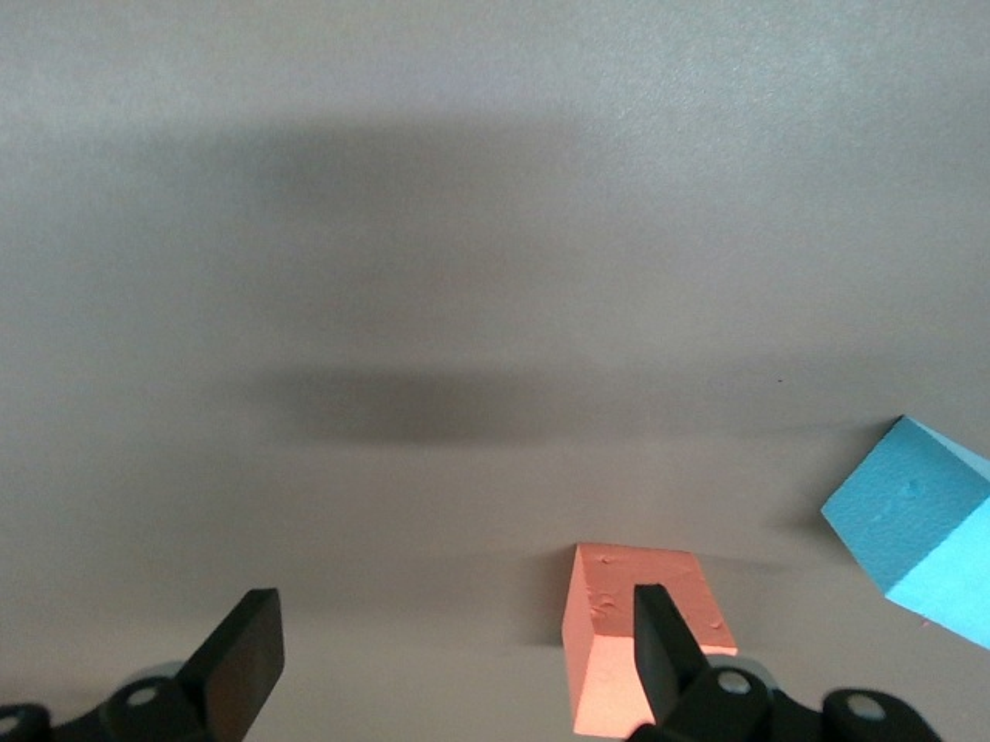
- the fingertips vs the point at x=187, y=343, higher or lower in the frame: lower
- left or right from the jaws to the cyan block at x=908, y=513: right
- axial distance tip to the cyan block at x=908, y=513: 7.5 centimeters
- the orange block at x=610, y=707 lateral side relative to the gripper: right
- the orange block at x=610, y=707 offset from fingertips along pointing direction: 8.5 centimeters
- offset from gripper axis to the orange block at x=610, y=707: right: 6.0 centimeters / down: 9.7 centimeters
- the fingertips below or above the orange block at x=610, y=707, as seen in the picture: above
